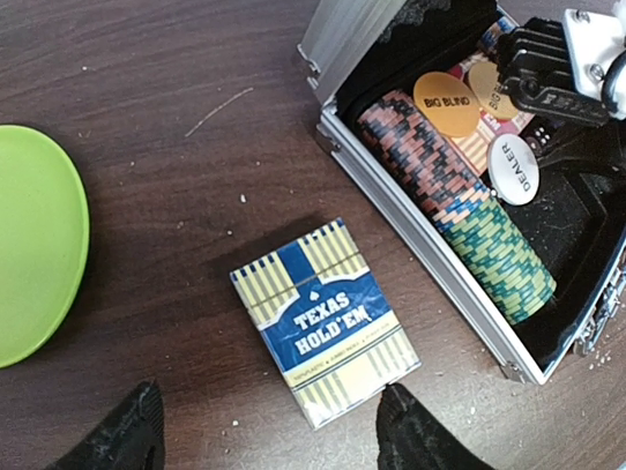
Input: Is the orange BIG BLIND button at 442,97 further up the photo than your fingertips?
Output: Yes.
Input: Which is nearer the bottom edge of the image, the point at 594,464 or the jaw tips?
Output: The point at 594,464.
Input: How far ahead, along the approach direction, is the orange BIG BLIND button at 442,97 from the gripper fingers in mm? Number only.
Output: 169
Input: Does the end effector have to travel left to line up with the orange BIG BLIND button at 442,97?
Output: No.
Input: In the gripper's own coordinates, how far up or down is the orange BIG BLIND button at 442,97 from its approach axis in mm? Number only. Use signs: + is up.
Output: 57
